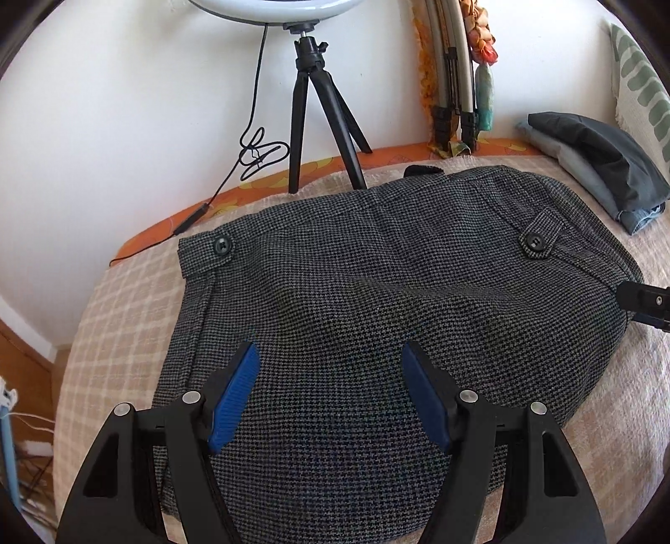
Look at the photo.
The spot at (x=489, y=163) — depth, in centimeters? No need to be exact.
29 centimeters
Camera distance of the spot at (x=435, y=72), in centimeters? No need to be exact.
25 centimeters
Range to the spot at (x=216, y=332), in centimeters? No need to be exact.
18 centimeters
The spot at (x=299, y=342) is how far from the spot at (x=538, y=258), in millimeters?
190 millimeters
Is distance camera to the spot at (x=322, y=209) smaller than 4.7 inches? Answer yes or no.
no
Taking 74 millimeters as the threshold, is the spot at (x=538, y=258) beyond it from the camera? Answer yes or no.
yes
